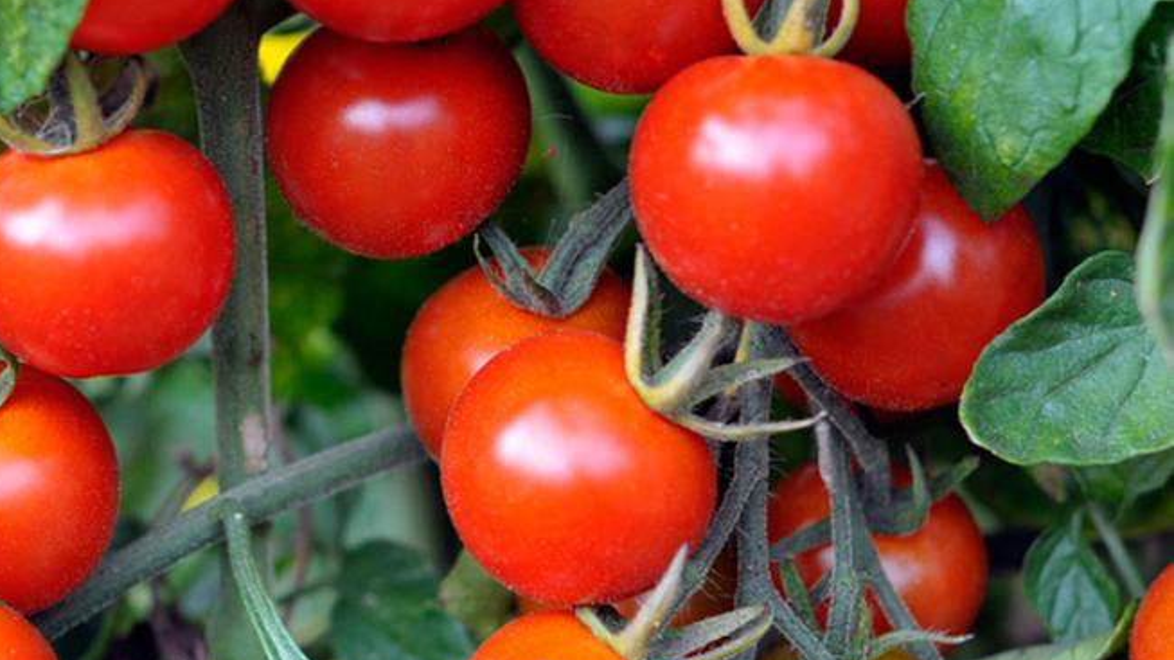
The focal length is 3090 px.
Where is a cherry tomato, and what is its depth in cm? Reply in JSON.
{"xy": [773, 184], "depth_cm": 33.8}
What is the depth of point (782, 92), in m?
0.340
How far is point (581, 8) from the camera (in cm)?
35.9
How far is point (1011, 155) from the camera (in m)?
0.357
